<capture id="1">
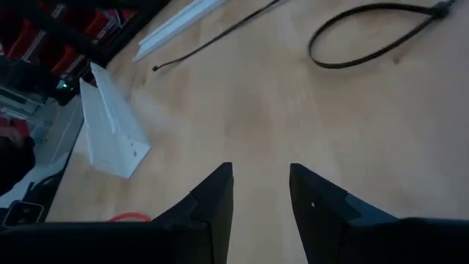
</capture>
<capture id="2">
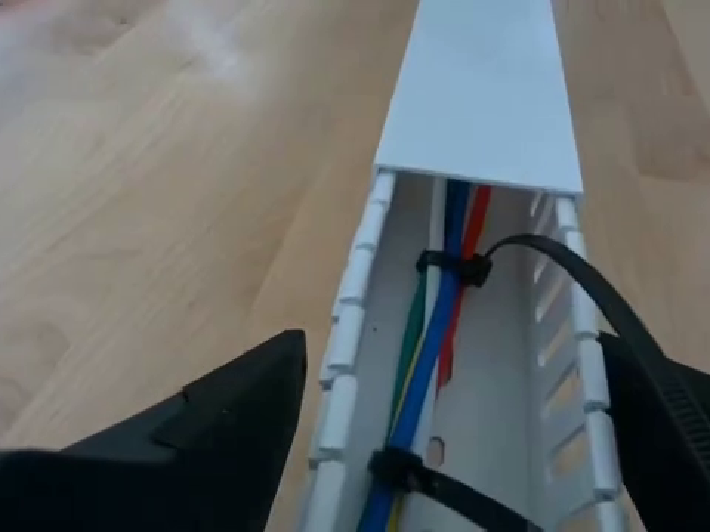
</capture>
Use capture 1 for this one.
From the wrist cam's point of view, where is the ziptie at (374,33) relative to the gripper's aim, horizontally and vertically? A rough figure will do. Right by 9 centimeters, up by 6 centimeters.
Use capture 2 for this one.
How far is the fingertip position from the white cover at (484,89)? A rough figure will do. About 8 centimeters.
